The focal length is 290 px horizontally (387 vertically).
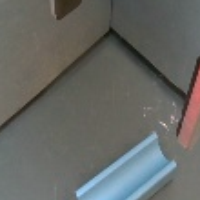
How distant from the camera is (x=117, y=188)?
0.29 metres

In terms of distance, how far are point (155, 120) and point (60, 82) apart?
12.7cm

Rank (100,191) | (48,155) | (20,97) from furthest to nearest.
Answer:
(20,97)
(48,155)
(100,191)

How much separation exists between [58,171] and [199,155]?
6.25 inches

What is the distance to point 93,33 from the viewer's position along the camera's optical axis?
1.305 ft

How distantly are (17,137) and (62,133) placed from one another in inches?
2.11

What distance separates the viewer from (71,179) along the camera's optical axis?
31.0 cm

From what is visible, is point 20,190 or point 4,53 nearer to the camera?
point 20,190

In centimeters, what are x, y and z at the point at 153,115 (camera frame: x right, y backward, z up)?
(6.6, -34.9, -1.4)

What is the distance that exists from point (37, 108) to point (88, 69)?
0.08 m

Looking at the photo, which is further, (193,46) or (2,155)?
(193,46)

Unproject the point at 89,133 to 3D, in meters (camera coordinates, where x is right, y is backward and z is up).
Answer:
(-0.012, -0.338, -0.030)

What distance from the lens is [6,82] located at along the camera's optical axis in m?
0.34

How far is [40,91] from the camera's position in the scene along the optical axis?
36.8 cm

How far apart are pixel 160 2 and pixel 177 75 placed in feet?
0.25

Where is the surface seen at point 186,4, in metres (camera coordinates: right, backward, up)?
(0.107, -0.356, 0.089)

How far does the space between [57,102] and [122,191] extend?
0.13m

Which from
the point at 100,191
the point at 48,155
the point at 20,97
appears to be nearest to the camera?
the point at 100,191

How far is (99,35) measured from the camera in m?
0.40

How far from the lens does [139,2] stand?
0.39 m

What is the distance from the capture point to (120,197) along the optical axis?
0.28 meters

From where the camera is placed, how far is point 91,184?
28.2cm
